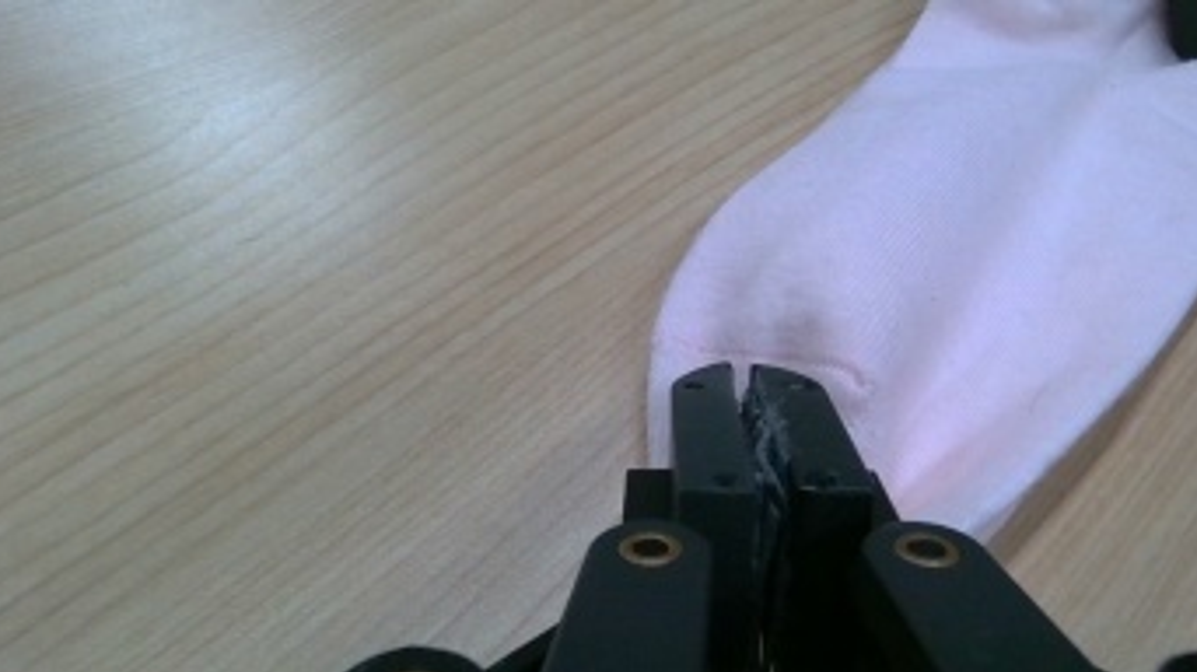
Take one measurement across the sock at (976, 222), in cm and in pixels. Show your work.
Physical size ≈ 7.8 cm
Endpoints: (848, 100), (1135, 373)
Size in the image = √((1135 - 848)² + (373 - 100)²) = 396 px
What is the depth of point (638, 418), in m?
0.12
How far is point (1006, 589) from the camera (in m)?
0.07
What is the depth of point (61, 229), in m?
0.13
